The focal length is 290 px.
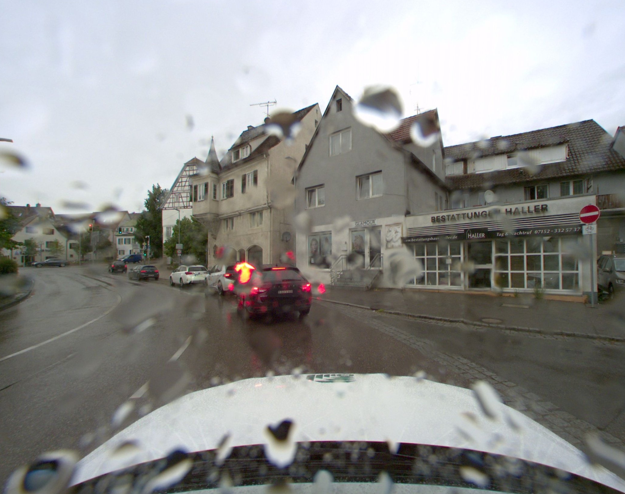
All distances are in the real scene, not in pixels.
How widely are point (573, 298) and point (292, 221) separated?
17662 mm

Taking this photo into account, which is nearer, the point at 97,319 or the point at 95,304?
the point at 97,319

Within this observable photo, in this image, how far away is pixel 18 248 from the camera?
47.7 feet

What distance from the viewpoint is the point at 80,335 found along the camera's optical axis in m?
6.92

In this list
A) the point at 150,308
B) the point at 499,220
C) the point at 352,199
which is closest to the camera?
the point at 150,308

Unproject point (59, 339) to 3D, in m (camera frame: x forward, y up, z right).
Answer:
(6.62, -2.01, -5.53)

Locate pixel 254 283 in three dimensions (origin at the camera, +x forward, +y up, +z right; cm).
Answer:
(730, -90, -142)

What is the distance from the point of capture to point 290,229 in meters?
23.1

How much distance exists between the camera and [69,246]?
70172 millimetres

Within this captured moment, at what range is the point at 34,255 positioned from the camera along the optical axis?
65.5 metres

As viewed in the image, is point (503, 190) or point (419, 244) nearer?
point (419, 244)

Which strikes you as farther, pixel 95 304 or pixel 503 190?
pixel 503 190

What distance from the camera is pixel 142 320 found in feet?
28.2

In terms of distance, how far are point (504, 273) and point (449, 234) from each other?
9.15 feet

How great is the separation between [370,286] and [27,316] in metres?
13.7

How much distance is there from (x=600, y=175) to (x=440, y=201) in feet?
30.9

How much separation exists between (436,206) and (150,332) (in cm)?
1817

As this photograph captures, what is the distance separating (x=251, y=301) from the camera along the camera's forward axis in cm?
728

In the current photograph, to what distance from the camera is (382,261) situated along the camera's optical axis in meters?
15.1

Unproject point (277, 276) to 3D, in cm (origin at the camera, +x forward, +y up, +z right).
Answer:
(744, -75, -87)

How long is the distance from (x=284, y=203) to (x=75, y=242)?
71.9 m

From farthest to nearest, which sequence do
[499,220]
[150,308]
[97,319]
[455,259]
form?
1. [455,259]
2. [499,220]
3. [150,308]
4. [97,319]

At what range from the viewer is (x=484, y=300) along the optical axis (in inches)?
397
